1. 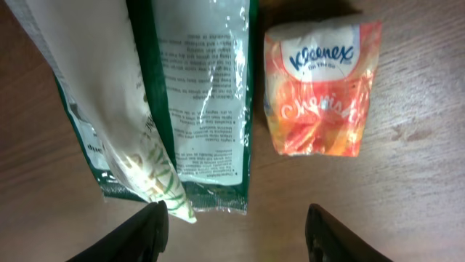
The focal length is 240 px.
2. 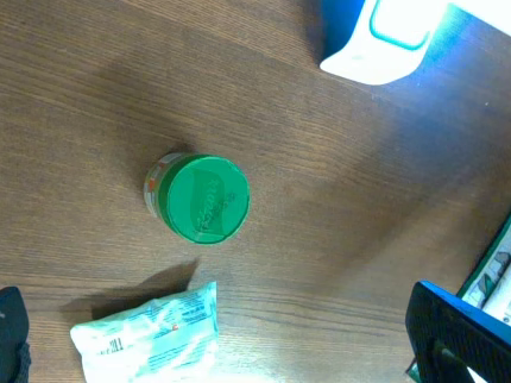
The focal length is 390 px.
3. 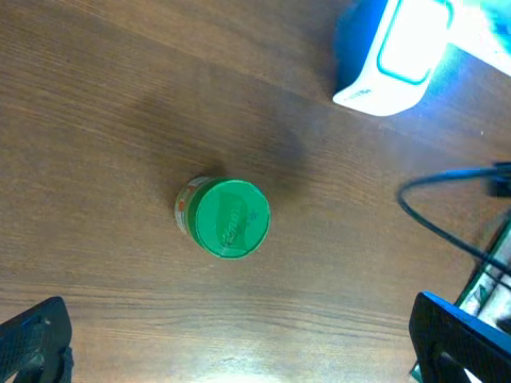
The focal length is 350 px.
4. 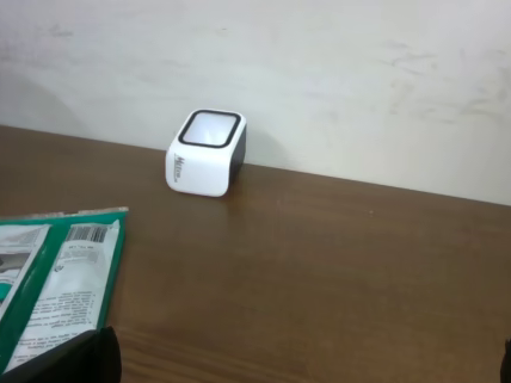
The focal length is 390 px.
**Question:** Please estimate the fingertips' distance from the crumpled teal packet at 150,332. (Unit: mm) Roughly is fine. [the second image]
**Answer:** 262

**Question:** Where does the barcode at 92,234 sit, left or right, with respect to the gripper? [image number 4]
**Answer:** left

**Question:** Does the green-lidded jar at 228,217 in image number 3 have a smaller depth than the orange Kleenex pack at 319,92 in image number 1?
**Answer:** no

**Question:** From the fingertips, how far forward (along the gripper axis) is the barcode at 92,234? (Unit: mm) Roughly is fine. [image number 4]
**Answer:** 284

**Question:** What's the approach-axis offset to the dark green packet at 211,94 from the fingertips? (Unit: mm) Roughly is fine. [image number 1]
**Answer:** 71

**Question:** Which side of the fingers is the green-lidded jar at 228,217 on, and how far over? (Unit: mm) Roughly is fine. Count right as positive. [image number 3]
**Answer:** -12

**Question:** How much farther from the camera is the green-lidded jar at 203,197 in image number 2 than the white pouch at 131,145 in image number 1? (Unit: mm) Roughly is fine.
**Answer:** 160

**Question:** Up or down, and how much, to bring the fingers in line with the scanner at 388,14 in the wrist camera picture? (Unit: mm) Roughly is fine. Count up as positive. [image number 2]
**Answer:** 45

